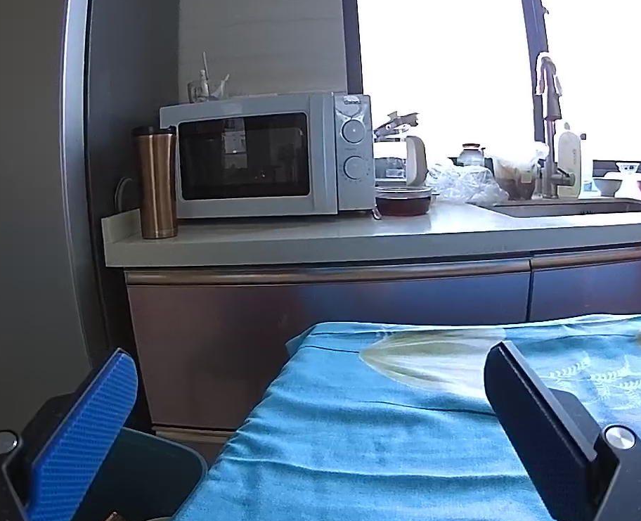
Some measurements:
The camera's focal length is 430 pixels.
distance from camera to point (531,135): 131.8 cm
nearer the camera, point (35,167) or point (400,414): point (400,414)
point (117,507) observed depth: 39.3 cm
distance between point (611,107) and point (379,493): 168.2 cm
measured depth of point (379,493): 24.7 cm
nearest to cam (point (611,107)|point (62,112)): point (62,112)
